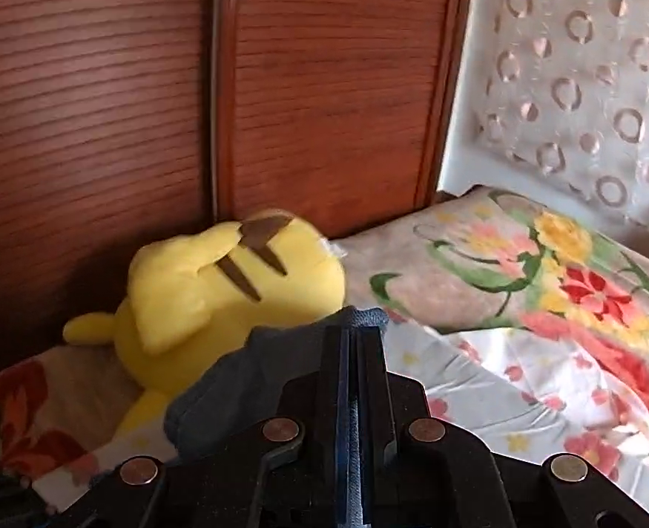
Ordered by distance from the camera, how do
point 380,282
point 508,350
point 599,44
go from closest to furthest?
point 508,350
point 380,282
point 599,44

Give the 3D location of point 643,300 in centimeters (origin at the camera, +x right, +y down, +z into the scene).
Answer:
(80.4, 10.7, 98.7)

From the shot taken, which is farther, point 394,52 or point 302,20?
point 394,52

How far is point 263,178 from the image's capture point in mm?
924

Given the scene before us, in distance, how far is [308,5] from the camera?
0.782m

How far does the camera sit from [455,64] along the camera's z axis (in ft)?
3.820

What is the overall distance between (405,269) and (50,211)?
674mm

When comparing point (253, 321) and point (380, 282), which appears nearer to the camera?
point (253, 321)

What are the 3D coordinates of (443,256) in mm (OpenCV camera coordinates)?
(259, -14, 997)

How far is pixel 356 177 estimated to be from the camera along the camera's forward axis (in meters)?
1.118

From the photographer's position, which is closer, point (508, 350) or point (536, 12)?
point (508, 350)

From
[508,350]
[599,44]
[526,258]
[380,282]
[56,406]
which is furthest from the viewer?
[599,44]

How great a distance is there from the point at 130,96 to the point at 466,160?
1860 millimetres

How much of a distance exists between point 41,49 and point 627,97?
75.59 inches

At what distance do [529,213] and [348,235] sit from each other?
21.59 inches

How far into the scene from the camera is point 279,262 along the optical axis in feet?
2.271

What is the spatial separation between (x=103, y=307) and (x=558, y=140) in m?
1.848

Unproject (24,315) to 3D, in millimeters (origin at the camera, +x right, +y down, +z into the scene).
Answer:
(-536, 102, 712)

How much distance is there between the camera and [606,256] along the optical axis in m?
1.132

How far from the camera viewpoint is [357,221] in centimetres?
120.6

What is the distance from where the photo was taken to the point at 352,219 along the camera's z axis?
1182mm

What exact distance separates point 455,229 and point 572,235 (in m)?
0.385

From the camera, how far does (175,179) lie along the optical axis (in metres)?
0.811
